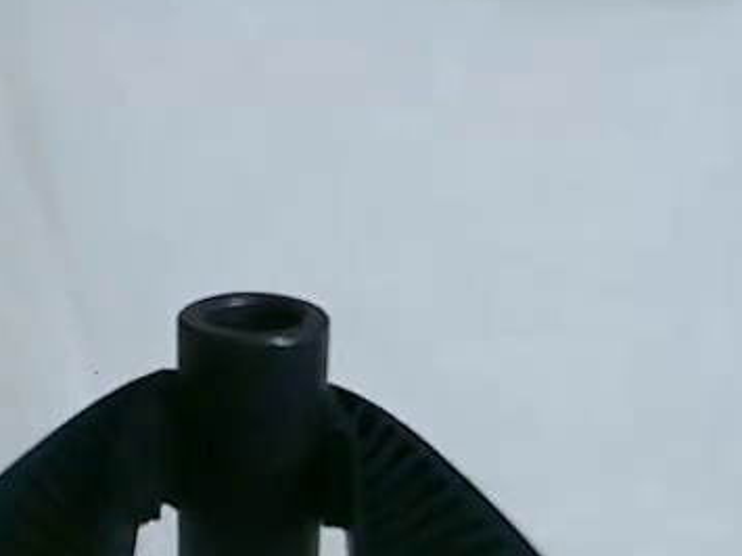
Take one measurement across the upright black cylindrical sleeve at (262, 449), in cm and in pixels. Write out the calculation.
Physical size ≈ 2.1 cm
Opposite edges: (173, 443), (329, 455)
Size in pixels = √((329 − 173)² + (455 − 443)²) = 156 px
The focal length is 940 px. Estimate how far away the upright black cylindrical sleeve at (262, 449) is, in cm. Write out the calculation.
Depth = focal length × physical size ÷ size in pixels = 940 × 2.1 ÷ 156 = 12.7 cm
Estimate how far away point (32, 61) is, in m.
0.307
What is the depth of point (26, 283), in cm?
27.4
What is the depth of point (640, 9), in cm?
38.0
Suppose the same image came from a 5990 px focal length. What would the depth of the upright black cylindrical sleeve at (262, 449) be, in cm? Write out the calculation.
Depth = focal length × physical size ÷ size in pixels = 5990 × 2.1 ÷ 156 = 80.6 cm
